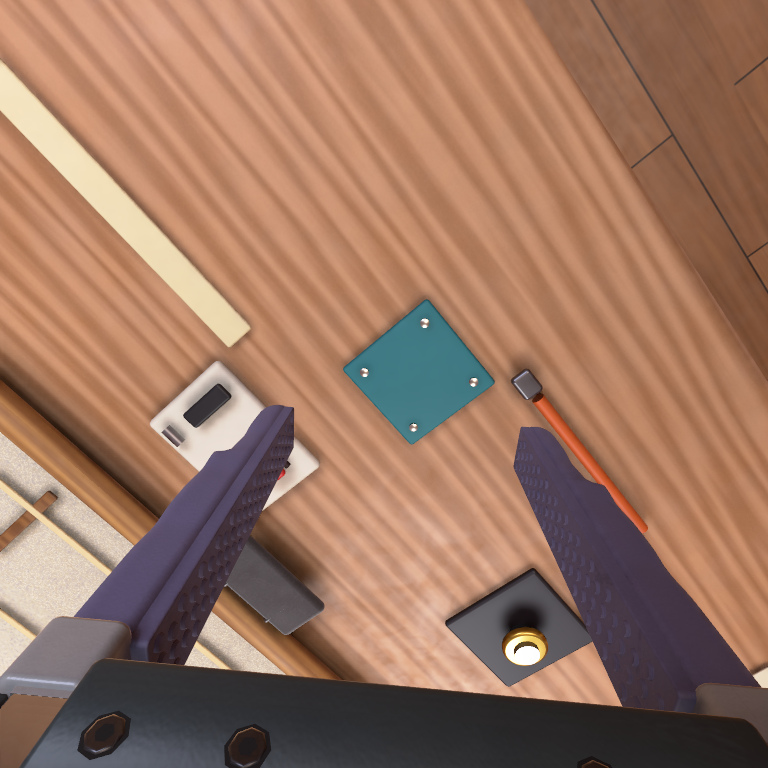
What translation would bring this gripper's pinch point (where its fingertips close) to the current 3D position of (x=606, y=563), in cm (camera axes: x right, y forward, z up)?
(3.9, -7.1, -1.8)

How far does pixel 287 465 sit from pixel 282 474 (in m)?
0.012

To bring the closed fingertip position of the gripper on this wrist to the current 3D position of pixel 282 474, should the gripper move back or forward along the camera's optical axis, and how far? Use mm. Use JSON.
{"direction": "forward", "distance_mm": 261}

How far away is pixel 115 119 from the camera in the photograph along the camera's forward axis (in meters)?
0.362

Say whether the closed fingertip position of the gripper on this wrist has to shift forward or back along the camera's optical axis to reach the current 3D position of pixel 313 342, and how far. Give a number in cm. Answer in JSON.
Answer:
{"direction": "forward", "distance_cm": 24.7}

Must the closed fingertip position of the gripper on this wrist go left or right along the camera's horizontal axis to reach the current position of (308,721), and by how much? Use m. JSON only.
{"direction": "left", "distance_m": 0.016}

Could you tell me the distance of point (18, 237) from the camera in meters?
0.395

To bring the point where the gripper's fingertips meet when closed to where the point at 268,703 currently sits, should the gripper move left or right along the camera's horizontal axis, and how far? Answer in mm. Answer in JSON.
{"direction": "left", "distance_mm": 21}

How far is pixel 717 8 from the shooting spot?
35.61 inches

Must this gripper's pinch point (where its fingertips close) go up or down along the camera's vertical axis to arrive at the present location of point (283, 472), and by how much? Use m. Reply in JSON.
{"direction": "down", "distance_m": 0.063}

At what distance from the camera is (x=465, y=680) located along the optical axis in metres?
0.538

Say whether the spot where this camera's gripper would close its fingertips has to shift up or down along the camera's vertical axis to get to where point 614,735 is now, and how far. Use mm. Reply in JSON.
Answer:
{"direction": "down", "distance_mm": 21}

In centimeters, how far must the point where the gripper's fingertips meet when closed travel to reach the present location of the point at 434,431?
27.4

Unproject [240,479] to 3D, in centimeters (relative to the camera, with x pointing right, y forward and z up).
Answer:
(-3.7, 11.6, -2.4)

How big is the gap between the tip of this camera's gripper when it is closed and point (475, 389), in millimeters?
260

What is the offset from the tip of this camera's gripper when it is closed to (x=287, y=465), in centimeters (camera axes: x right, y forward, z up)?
(-10.0, 27.0, -5.8)

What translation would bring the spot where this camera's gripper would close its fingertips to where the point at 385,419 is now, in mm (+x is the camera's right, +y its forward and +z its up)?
(-6, 268, -14)
